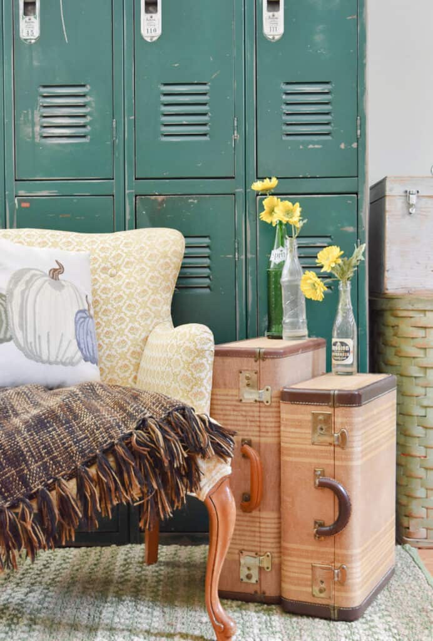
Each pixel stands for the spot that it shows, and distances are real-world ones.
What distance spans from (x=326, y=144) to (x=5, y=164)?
0.98 meters

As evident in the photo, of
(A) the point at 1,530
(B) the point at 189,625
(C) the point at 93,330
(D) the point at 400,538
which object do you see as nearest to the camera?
(A) the point at 1,530

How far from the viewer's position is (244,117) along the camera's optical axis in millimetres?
2029

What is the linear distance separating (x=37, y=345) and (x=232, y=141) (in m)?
0.90

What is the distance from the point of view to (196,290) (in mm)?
2057

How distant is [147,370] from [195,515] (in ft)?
2.02

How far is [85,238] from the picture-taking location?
190 centimetres

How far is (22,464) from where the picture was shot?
1115mm

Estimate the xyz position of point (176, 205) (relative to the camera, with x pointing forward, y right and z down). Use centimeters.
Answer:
(204, -12, -35)

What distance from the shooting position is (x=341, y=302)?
1.69m

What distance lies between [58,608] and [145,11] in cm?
167

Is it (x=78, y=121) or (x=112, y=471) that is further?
(x=78, y=121)

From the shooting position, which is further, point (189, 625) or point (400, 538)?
point (400, 538)

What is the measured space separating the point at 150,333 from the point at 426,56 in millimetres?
1652

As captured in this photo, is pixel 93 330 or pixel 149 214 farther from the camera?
pixel 149 214

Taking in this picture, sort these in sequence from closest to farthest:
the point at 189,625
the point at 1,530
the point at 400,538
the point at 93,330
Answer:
the point at 1,530, the point at 189,625, the point at 93,330, the point at 400,538

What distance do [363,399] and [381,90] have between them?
1.60 metres

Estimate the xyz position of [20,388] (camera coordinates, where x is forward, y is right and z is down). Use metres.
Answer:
(1.41, -0.41, 0.14)

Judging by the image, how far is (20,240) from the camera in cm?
186

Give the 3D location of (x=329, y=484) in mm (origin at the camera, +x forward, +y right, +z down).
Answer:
(1416, 240, 348)

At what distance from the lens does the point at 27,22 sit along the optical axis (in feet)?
6.66

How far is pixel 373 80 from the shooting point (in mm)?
2590

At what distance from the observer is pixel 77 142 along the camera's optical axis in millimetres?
2045
